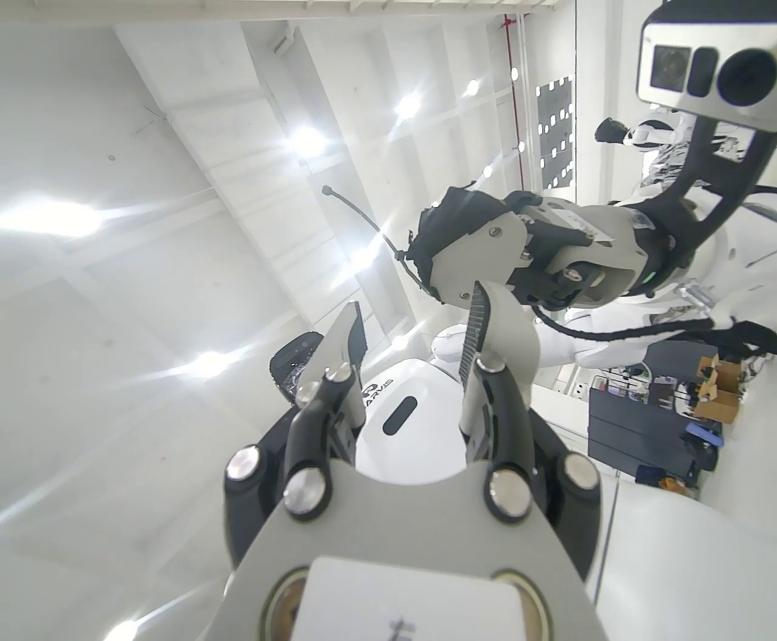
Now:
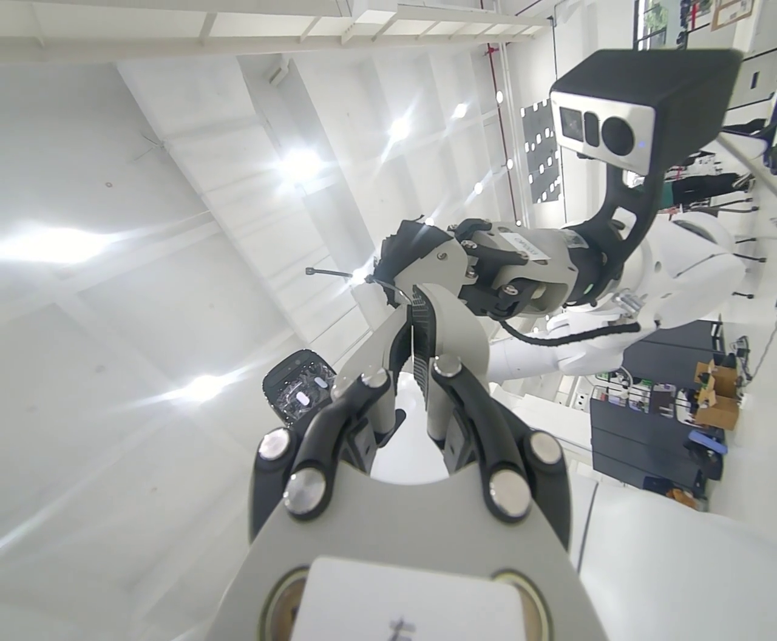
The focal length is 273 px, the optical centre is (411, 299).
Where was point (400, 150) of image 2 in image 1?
[408, 129]
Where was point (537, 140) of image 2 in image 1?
[551, 122]
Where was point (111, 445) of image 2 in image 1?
[120, 418]
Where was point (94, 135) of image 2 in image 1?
[94, 104]
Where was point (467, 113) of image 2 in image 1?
[480, 90]
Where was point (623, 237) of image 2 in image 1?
[698, 217]
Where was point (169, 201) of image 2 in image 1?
[172, 176]
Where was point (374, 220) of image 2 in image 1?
[379, 202]
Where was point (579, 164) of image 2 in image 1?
[594, 148]
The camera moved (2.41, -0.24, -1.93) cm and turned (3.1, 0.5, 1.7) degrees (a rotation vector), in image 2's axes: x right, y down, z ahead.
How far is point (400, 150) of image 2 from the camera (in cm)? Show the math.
Same point in image 1: (408, 129)
Lens distortion: small
Without the rotation = (408, 129) rotated by (-3.1, -0.5, -1.7) degrees = (401, 149)
Shift in x = 401 − 400 = 1 px, too small to triangulate
Depth ≈ 362.4 cm
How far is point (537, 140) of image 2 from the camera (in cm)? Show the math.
Same point in image 1: (551, 122)
Lens distortion: small
Without the rotation = (551, 122) rotated by (-3.1, -0.5, -1.7) degrees = (539, 139)
Shift in x = 539 − 537 = 2 px, too small to triangulate
Depth ≈ 585.9 cm
